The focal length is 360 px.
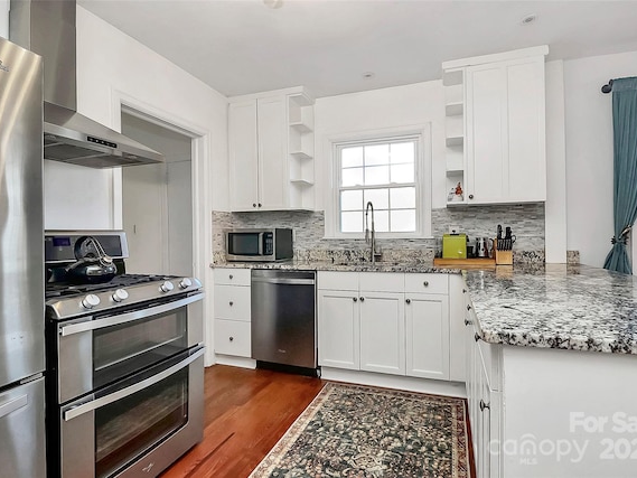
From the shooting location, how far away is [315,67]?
299cm

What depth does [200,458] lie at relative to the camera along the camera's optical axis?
6.34ft

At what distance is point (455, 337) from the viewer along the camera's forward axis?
260 centimetres

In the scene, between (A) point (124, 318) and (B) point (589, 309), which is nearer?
(B) point (589, 309)

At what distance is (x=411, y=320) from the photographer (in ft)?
8.98

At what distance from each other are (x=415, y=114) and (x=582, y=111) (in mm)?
1311

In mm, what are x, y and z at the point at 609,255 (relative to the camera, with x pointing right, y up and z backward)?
(2220, -128, -2722)

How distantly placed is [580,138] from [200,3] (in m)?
2.95

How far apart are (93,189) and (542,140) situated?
313cm

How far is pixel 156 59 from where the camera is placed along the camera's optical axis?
278 cm

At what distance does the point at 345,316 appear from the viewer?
2935mm

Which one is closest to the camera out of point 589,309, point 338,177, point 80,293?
point 589,309

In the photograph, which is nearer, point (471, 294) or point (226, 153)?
point (471, 294)

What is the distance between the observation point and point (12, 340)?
1.18 metres

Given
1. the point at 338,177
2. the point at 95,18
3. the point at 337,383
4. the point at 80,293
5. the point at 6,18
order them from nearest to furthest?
the point at 80,293, the point at 6,18, the point at 95,18, the point at 337,383, the point at 338,177

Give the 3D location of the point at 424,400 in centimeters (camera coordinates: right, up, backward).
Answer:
(76, -115, -259)

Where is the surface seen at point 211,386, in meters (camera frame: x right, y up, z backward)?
(-0.85, -1.17, -2.90)

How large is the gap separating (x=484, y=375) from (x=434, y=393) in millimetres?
1661

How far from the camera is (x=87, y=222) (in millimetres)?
2268

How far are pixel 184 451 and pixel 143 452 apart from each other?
0.28m

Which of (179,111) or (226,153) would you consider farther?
(226,153)

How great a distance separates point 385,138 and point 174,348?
8.51 ft

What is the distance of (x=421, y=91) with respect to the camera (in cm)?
329
